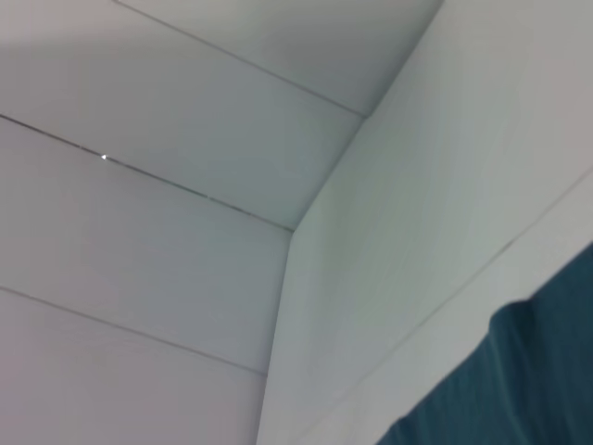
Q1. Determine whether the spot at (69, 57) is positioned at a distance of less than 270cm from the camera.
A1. yes

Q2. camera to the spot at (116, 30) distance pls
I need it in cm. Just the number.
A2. 108.4

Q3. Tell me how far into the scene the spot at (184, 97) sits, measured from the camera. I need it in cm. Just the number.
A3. 117.6

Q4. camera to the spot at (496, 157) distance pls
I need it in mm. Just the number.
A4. 585

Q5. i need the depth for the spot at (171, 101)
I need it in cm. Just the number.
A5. 118.8

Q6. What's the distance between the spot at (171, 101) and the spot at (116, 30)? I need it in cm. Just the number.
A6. 17.3

